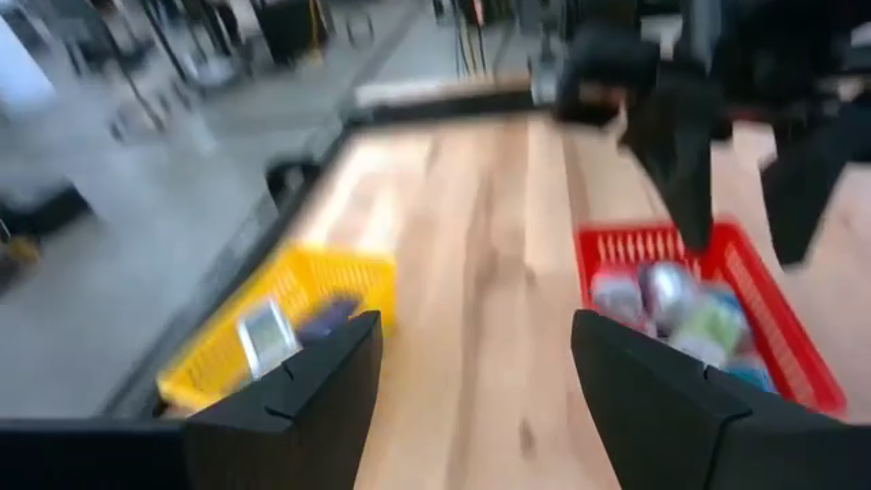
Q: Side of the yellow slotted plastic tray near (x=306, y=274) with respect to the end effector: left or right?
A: left
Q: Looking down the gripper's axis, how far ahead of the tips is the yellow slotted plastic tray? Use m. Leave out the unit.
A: 0.264
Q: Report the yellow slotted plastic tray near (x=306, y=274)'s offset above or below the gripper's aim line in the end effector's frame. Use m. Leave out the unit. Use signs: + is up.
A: -0.099
